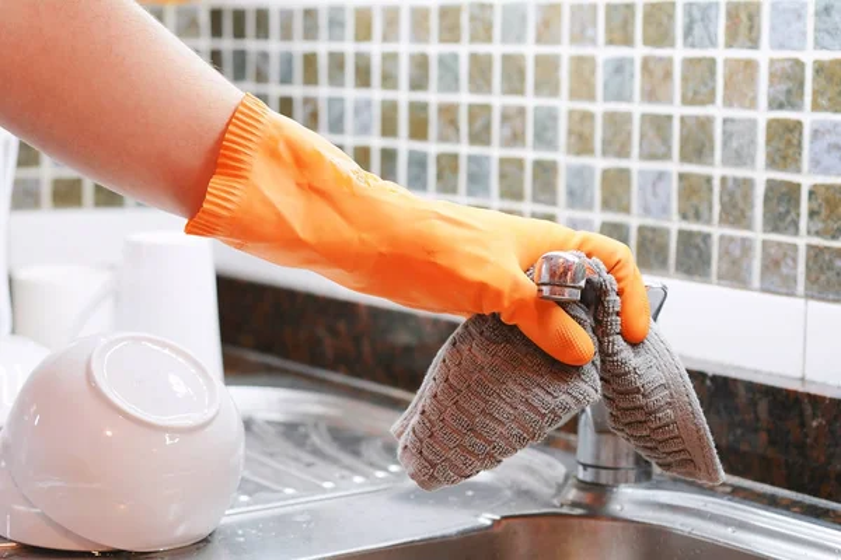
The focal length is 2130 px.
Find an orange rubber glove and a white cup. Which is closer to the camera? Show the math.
Orange rubber glove: at (395, 234), depth ≈ 121.1 cm
White cup: at (171, 293), depth ≈ 160.9 cm
Comparison: 121.1 < 160.9
Closer: orange rubber glove
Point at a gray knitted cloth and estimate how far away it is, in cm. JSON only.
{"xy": [547, 394], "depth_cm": 121.1}
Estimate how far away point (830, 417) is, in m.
1.398
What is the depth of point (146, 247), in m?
1.605
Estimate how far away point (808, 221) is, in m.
1.433
